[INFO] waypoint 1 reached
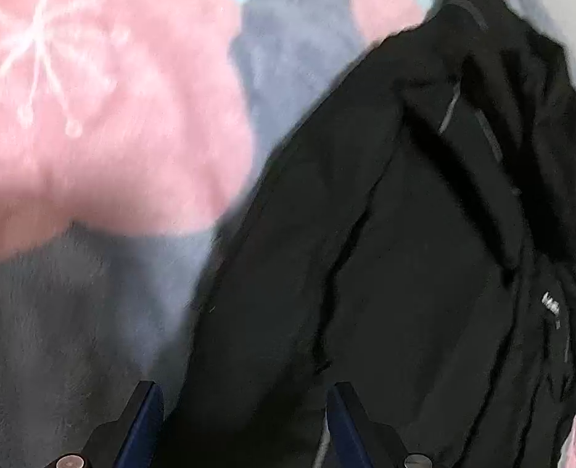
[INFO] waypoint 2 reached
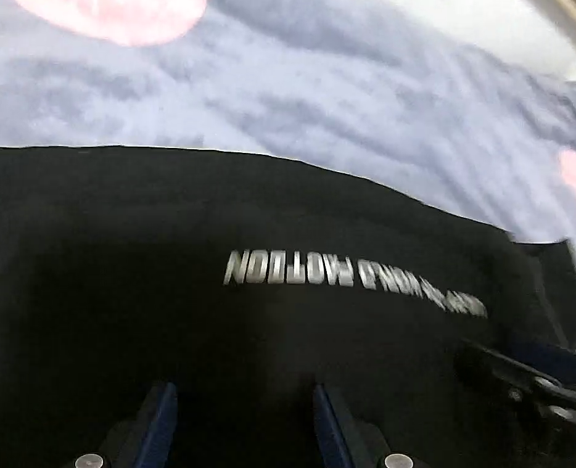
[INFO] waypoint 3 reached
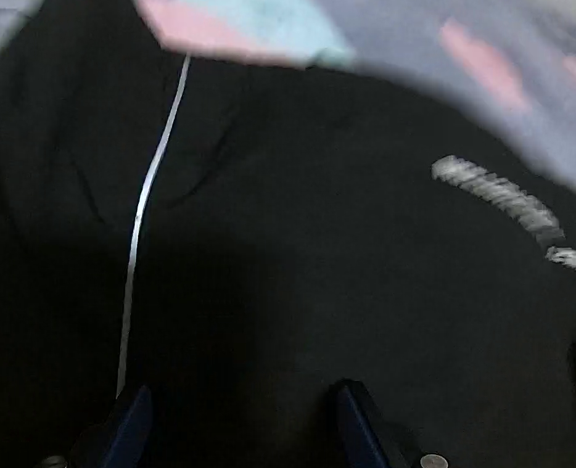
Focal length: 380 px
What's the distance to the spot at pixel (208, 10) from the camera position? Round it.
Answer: About 25 cm.
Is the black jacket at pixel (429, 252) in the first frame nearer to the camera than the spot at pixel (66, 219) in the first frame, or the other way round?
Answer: The spot at pixel (66, 219) in the first frame is closest.
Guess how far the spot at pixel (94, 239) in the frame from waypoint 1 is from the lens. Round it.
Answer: Estimated at 13 cm.
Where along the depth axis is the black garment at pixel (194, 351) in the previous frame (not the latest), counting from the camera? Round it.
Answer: Close to 12 cm.
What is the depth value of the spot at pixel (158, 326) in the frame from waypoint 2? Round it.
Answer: Maybe 12 cm.
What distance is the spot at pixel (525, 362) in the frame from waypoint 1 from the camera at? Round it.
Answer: The depth is 29 cm.
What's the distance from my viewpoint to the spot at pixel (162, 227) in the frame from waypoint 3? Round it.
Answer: I'd say 13 cm.
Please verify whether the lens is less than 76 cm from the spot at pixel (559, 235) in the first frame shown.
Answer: Yes
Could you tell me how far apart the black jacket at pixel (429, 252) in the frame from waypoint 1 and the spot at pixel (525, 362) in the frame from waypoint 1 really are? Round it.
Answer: Just about 19 cm.
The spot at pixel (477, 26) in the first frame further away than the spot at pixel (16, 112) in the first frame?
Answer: Yes
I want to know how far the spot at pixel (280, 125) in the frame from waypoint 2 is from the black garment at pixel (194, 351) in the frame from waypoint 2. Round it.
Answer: Looks like 23 cm.
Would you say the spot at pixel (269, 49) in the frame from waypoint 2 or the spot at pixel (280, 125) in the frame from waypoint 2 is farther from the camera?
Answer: The spot at pixel (269, 49) in the frame from waypoint 2 is the more distant one.
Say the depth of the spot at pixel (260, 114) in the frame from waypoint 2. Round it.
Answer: 30 cm or so.
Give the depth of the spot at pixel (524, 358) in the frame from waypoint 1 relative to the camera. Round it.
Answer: 30 cm or so.
